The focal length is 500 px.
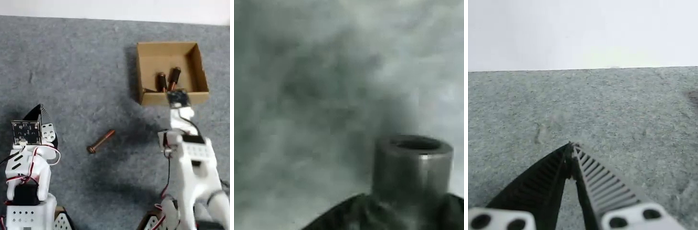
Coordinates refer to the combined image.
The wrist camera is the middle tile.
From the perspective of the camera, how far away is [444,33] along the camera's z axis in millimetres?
135

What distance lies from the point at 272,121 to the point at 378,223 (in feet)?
0.151

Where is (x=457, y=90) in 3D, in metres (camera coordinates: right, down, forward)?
(0.030, -0.007, 0.134)

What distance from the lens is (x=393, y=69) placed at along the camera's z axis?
0.136 meters

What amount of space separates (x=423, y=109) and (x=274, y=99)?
4.1 cm

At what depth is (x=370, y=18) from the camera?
0.450 feet

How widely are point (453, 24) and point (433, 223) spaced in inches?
2.18

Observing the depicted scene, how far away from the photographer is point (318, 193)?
5.58 inches

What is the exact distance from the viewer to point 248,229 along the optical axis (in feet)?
0.476

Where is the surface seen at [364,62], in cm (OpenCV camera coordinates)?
(0.4, -1.4, 13.7)

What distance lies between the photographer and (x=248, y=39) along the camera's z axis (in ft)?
0.462

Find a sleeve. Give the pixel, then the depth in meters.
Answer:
(409, 185), 0.110 meters

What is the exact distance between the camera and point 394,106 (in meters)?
0.136

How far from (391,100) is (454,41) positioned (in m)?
0.024

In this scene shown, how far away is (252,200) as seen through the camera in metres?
0.144
